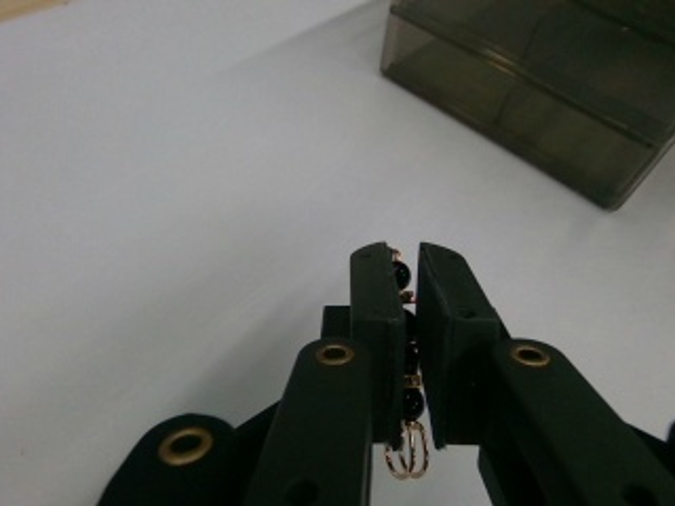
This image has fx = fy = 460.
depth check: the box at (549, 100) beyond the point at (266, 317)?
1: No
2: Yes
2
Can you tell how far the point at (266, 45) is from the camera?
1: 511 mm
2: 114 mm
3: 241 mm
3
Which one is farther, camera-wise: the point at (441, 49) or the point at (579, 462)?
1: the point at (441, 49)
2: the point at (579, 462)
1
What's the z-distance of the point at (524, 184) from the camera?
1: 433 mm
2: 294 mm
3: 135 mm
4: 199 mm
4
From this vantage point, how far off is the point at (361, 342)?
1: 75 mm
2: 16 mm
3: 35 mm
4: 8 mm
1
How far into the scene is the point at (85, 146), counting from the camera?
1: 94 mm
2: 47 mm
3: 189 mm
3
